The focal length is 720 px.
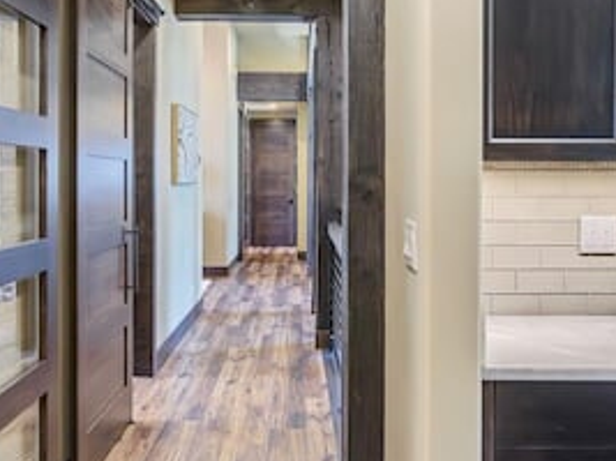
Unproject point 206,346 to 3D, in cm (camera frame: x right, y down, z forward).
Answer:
(-81, 91, 571)

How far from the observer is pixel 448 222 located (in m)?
1.55

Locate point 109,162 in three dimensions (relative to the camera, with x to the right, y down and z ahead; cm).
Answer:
(-95, -33, 339)

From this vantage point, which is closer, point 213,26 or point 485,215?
point 485,215

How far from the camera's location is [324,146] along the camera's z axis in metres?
6.08

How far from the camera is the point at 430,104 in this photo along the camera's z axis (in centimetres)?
153

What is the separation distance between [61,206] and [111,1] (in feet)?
3.68

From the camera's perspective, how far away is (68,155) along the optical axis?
2.85 m

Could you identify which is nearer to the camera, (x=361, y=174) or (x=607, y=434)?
(x=607, y=434)

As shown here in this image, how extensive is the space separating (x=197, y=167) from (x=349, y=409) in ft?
16.2

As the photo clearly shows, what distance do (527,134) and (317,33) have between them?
4.29m

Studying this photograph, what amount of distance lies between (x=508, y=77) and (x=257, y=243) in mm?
11947

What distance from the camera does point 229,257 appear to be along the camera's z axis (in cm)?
1021

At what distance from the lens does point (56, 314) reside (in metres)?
2.69

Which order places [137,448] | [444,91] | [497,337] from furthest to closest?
1. [137,448]
2. [497,337]
3. [444,91]

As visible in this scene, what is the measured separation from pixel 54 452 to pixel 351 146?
5.23ft

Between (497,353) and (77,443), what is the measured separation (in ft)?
6.64

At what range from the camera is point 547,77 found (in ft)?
5.75

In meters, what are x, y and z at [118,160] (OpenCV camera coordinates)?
(-0.95, -0.36, 3.57)

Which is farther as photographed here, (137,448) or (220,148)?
(220,148)

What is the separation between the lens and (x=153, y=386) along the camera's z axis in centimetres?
466

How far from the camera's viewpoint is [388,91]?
7.44 ft

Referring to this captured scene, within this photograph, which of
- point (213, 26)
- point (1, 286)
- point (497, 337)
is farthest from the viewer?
point (213, 26)
